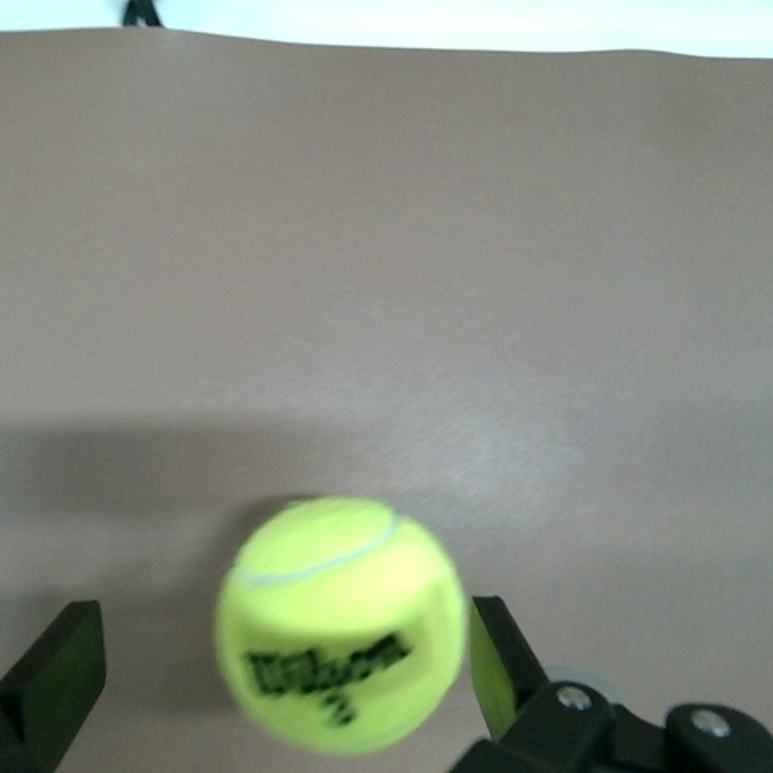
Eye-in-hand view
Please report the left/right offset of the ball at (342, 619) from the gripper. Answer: 1.4 cm right
